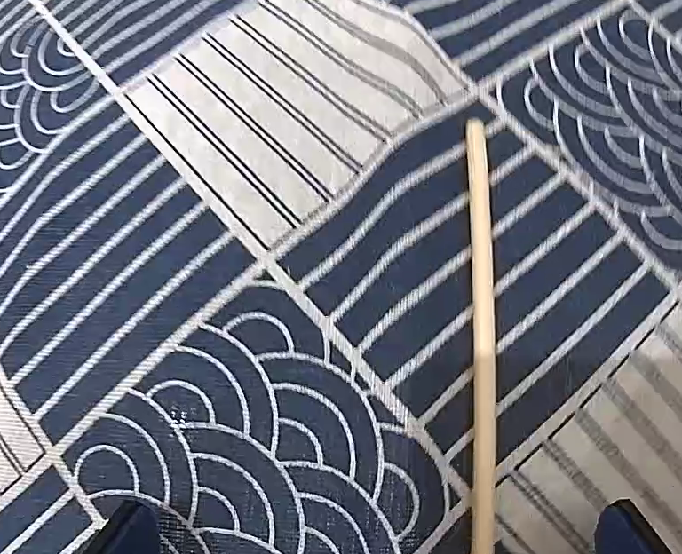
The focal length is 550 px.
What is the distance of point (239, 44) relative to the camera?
0.505ft

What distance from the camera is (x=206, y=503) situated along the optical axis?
115mm

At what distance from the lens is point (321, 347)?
124mm

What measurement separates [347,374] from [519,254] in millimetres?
50

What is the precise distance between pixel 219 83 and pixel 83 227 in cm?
5.5

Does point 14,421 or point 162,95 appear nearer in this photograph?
point 14,421

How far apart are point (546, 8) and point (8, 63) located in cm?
18.5

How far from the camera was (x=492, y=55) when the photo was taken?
0.480ft

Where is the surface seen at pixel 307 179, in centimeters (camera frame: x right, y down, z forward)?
(-0.8, -2.5, 13.8)

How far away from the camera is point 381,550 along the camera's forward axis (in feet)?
0.358

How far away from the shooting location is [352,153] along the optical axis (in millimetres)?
139

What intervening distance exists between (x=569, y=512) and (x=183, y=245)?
0.113 metres

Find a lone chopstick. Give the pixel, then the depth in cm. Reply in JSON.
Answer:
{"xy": [483, 486], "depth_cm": 11.1}

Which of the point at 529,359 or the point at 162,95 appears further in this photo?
the point at 162,95

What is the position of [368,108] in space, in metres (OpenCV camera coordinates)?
(0.007, -0.045, 0.143)

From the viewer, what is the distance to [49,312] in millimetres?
133

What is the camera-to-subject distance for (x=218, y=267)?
13.2cm

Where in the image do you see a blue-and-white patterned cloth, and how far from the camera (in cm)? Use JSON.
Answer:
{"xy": [217, 273], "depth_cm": 13.2}

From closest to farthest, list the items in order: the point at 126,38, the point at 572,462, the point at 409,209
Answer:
the point at 572,462, the point at 409,209, the point at 126,38
